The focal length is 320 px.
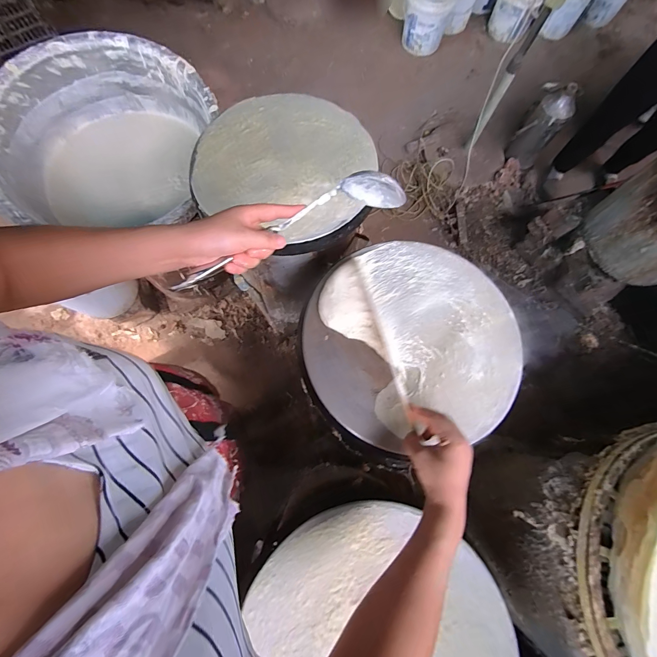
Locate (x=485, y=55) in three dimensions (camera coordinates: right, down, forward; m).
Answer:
(0.923, -1.609, 1.867)

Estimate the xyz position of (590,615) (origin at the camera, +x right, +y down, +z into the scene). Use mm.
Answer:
(304, 332, 366)

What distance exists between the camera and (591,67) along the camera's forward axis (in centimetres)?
178.5

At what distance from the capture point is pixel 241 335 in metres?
1.380

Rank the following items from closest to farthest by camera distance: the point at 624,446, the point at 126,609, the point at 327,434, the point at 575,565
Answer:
the point at 126,609, the point at 575,565, the point at 624,446, the point at 327,434

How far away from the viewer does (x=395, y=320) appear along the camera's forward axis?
1.774 feet

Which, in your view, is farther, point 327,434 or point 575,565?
point 327,434

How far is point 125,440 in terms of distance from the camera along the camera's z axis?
0.249 metres

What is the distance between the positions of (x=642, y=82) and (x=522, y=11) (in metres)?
0.927

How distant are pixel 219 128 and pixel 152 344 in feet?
3.323

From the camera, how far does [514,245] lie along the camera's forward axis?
1.449m

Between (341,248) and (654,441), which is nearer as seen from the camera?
(654,441)

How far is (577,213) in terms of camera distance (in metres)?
1.204

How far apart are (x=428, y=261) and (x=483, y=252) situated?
1.077 metres

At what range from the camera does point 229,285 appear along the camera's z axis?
130.1 centimetres

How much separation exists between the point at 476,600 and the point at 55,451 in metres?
0.535

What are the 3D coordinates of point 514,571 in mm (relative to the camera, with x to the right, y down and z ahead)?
(329, 430, 560)

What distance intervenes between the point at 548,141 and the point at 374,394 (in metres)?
1.703

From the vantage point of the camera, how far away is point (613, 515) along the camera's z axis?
0.402 m

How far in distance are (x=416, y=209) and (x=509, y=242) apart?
458mm

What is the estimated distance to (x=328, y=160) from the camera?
636 mm

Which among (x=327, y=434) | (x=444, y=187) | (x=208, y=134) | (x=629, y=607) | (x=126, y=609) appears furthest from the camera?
(x=444, y=187)

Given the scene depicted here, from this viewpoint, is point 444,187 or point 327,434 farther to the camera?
point 444,187
